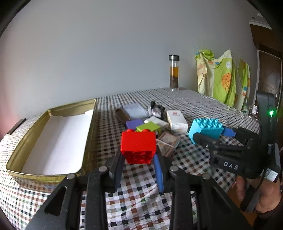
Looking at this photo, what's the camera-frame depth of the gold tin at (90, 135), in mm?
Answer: Approximately 165 mm
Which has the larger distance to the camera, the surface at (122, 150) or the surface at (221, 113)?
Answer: The surface at (221, 113)
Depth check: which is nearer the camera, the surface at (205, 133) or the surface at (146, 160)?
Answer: The surface at (146, 160)
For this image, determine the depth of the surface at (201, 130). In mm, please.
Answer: Approximately 160 mm
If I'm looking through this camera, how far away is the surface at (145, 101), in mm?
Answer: Approximately 441 mm
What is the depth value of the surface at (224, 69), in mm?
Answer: Approximately 561 mm
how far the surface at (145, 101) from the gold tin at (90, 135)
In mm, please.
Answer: Approximately 314 mm
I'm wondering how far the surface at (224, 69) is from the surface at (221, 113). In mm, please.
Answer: Approximately 554 mm
